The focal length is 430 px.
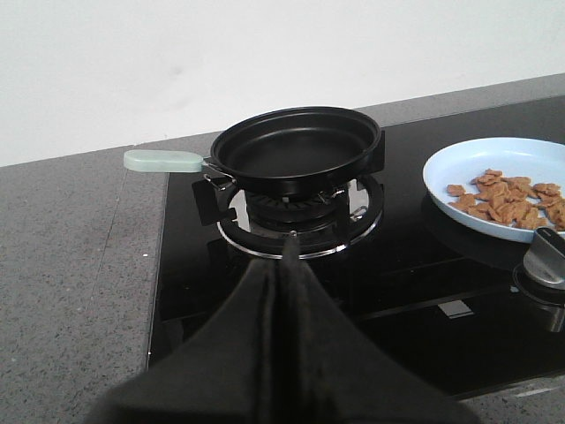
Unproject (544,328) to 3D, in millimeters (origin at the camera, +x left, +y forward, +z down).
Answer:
(-184, 307, 96)

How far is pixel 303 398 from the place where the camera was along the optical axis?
0.072 meters

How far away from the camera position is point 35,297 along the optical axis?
400 millimetres

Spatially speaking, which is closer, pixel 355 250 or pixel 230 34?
pixel 355 250

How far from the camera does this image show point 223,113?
2.245ft

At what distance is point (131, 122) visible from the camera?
0.665 meters

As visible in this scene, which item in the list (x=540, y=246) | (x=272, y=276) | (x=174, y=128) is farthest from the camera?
(x=174, y=128)

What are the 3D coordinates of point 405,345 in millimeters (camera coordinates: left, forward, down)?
(-87, 308, 108)

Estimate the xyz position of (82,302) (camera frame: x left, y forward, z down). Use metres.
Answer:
(0.178, 0.387, 0.098)

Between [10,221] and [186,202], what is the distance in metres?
0.213

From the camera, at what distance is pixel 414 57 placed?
27.31 inches

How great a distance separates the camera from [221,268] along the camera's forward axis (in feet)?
1.312

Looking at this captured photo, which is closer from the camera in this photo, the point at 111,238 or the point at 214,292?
the point at 214,292

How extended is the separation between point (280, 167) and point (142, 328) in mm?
197

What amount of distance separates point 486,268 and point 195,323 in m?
0.244

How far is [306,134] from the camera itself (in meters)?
0.483

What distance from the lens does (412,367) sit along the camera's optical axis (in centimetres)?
29.5

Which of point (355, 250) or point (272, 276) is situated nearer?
point (272, 276)

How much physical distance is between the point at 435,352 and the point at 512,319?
6.6cm

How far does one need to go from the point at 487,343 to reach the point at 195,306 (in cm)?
22.4

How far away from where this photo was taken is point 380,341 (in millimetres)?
315

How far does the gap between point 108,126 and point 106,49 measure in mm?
115

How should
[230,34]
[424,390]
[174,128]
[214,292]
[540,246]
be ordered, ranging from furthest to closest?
[174,128] > [230,34] > [214,292] > [540,246] > [424,390]
